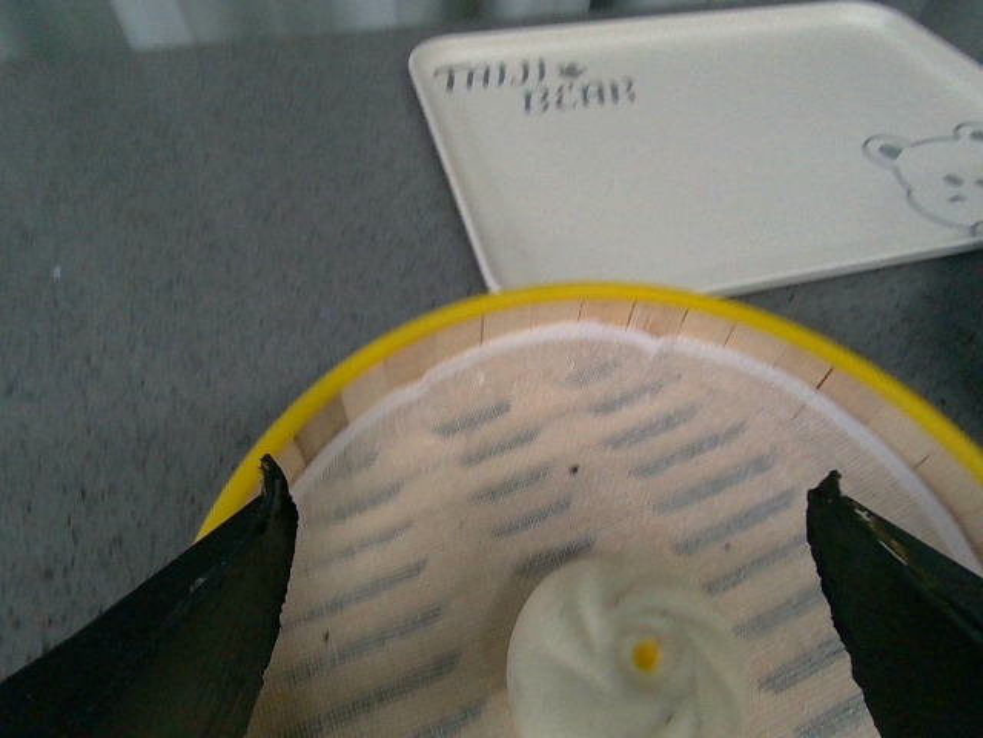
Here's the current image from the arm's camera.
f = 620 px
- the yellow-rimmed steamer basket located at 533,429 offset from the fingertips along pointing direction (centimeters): 9.4
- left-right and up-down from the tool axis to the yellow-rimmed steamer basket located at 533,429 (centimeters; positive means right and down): 0.6, 5.0
